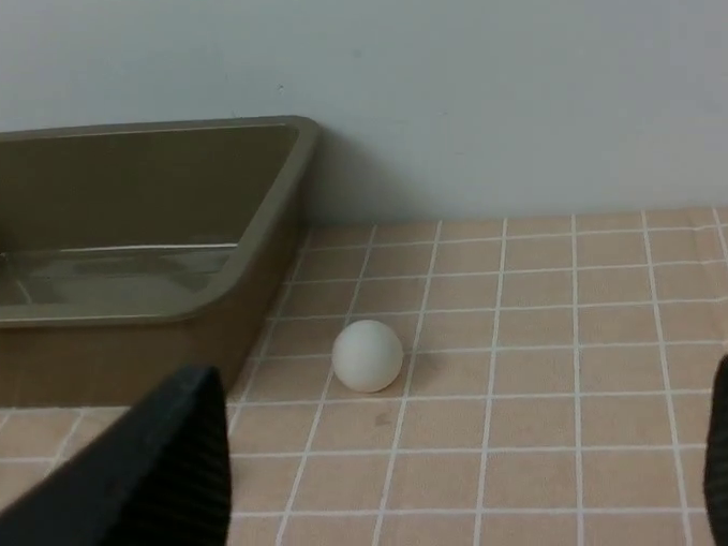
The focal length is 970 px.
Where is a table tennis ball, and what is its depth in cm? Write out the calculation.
Location: (367, 351)
Opposite edges: (367, 320), (367, 392)
Size in pixels = 392 - 320 = 72 px
Actual size ≈ 3.9 cm
Distance from the camera = focal length × actual size / size in pixels = 970 × 3.9 / 72 = 52.5 cm
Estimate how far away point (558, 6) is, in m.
0.612
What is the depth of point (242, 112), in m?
0.685
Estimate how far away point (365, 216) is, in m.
0.715
